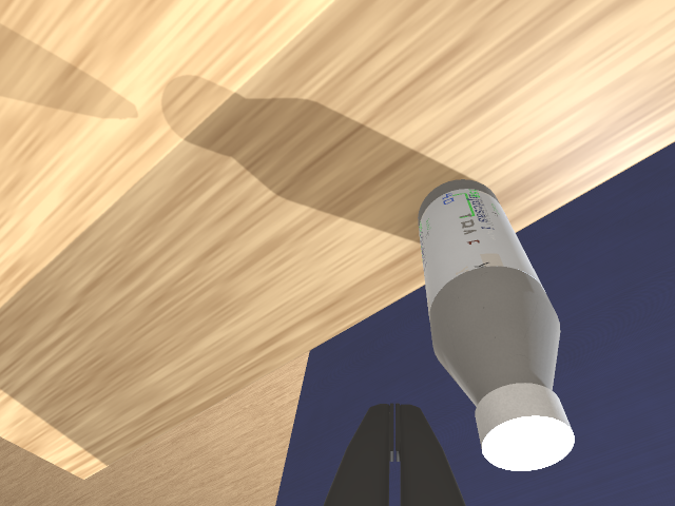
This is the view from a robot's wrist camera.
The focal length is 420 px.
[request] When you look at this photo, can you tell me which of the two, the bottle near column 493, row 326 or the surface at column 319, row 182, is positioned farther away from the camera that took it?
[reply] the surface at column 319, row 182
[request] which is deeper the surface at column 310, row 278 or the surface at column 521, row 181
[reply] the surface at column 310, row 278
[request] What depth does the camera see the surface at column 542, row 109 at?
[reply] 9.0 inches
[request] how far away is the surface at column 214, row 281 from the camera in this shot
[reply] 12.6 inches
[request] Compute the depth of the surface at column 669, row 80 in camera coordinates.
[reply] 8.4 inches
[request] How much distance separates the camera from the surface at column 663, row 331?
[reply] 16.8 inches
